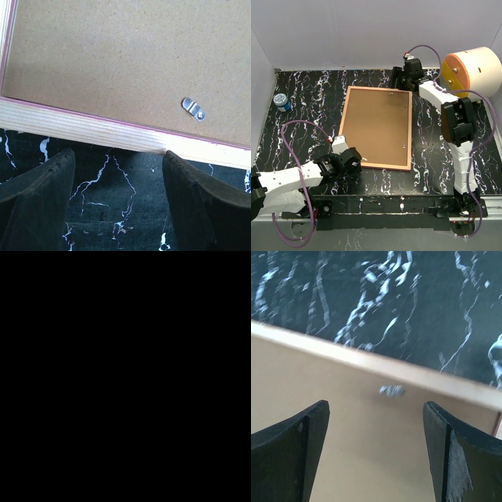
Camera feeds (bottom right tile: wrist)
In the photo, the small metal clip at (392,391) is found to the right of the gripper.
